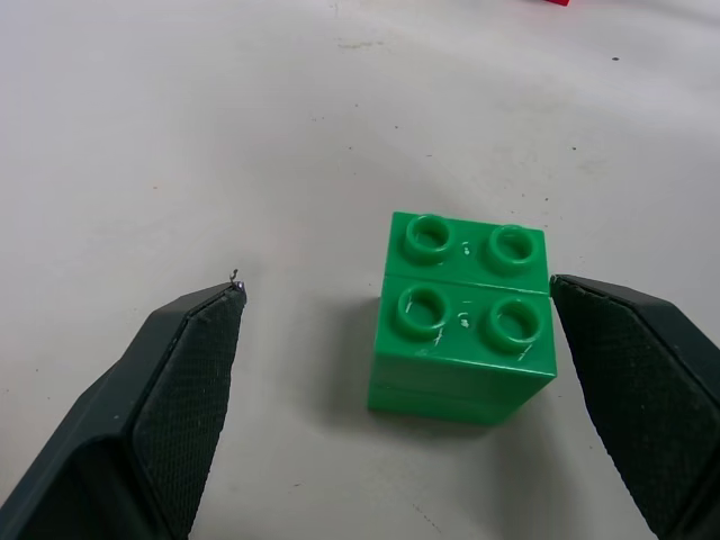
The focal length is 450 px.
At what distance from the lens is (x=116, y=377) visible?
0.202ft

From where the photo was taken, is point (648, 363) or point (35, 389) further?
point (35, 389)

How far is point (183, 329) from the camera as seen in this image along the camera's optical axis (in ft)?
0.233

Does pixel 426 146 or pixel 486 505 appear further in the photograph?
pixel 426 146

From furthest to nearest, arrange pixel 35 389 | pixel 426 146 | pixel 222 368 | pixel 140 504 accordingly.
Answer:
1. pixel 426 146
2. pixel 35 389
3. pixel 222 368
4. pixel 140 504

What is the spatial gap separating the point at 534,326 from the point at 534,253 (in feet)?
0.054

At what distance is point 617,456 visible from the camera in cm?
7.8

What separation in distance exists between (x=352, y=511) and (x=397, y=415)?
23 mm

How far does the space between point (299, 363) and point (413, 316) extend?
0.039m

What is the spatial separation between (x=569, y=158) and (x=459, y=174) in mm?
41

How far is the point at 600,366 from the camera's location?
8.5 centimetres

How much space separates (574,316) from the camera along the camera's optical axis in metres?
0.097

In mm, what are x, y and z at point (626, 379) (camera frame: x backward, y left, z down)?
(-75, -46, 19)

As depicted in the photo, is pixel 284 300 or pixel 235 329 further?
pixel 284 300

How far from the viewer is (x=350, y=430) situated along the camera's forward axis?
0.104 metres

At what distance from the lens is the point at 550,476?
98mm

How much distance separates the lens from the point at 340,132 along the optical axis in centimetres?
16.3

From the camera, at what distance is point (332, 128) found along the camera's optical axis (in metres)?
0.163

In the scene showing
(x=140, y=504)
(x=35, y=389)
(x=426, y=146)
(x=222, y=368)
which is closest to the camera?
(x=140, y=504)

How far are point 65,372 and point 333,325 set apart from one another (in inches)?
2.75

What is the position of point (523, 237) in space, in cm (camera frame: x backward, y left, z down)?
(-9.4, -3.5, -0.7)

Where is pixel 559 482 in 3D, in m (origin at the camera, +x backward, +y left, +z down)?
(-0.097, -0.044, 0.047)

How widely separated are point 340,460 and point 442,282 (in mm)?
47
